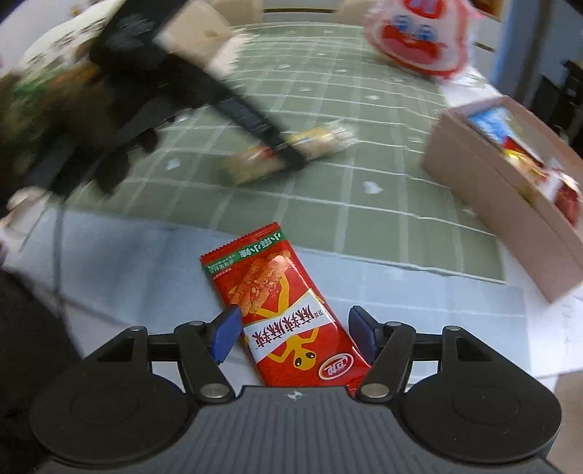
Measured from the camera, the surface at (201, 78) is 4.6 inches away.
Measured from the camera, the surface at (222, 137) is 11.1 inches away.
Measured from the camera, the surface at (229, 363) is 6.2 inches away.
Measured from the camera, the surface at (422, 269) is 7.4 inches away.
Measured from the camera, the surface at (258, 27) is 22.1 inches away.
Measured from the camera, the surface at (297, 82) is 14.2 inches away.
